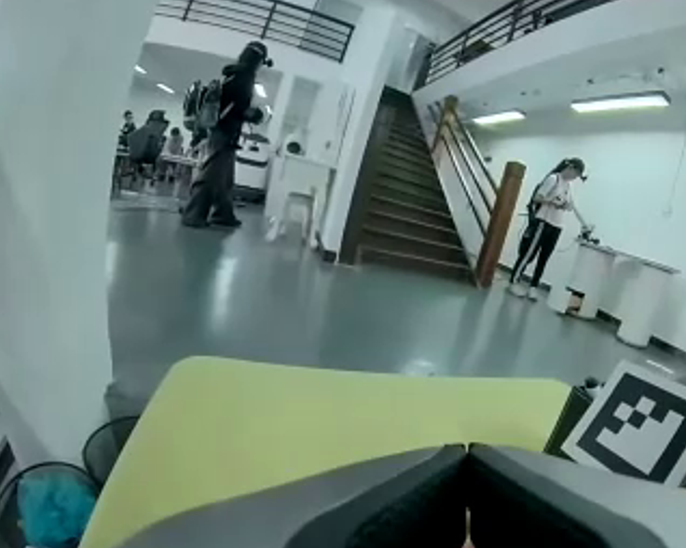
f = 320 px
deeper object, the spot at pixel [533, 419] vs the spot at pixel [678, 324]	The spot at pixel [678, 324]
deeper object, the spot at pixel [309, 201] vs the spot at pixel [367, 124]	The spot at pixel [309, 201]
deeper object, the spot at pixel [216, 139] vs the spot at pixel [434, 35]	The spot at pixel [434, 35]
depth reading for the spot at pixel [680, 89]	5.8 ft
